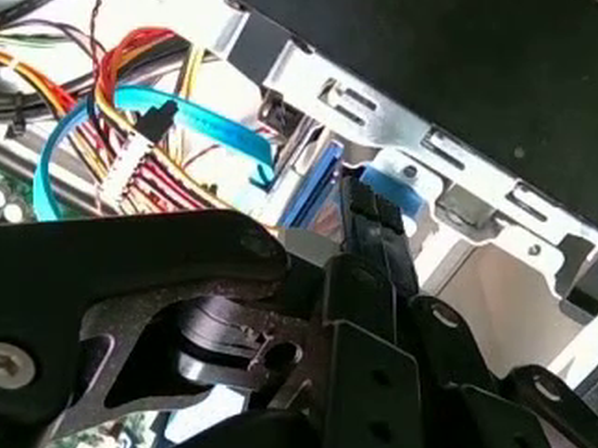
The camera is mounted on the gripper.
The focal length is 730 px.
Between point (x=302, y=332) and the blue rail near (x=315, y=184), how much farther out is the latter?
3.0 inches
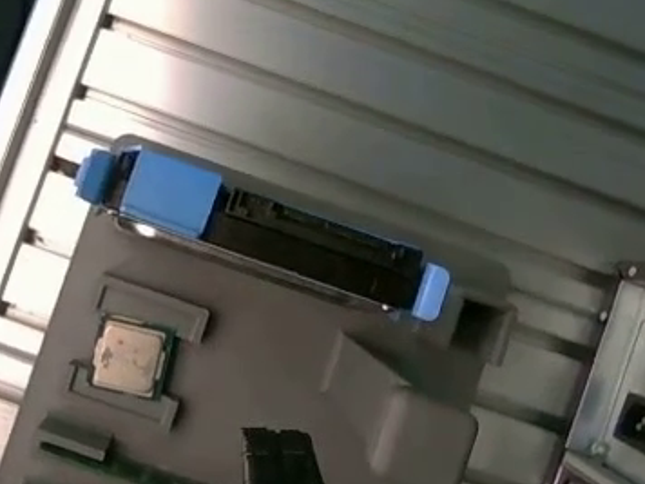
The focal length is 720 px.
Between the disk near (x=279, y=242) and the grey tray near (x=243, y=361), how much farther out is the latter?
5.8 inches
